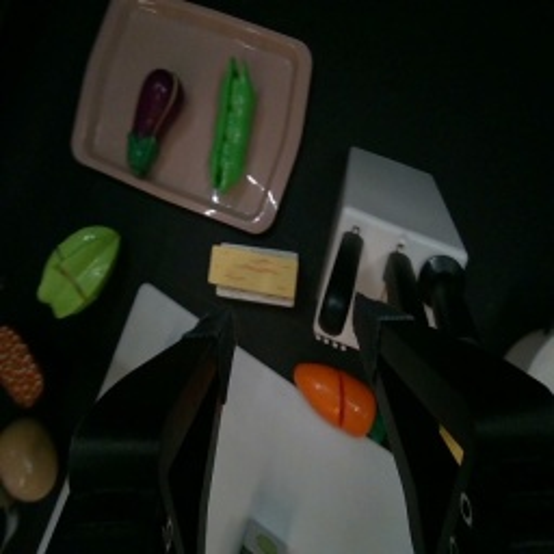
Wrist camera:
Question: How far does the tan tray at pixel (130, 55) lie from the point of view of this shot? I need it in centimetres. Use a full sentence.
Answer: The tan tray at pixel (130, 55) appears at a camera distance of 35.7 cm.

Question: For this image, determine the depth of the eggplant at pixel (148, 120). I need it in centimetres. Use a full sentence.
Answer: Relative to the camera, the eggplant at pixel (148, 120) sits at a depth of 31.5 cm.

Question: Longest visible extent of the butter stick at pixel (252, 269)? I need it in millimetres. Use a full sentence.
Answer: The span of the butter stick at pixel (252, 269) along its longest direction is 79 mm.

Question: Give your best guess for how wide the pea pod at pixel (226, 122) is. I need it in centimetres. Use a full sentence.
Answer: Side to side, the width of the pea pod at pixel (226, 122) is about 2.9 cm.

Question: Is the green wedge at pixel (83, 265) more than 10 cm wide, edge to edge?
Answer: No.

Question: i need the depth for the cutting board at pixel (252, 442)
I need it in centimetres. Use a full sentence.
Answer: In camera coordinates, the cutting board at pixel (252, 442) has a depth of 31.5 cm.

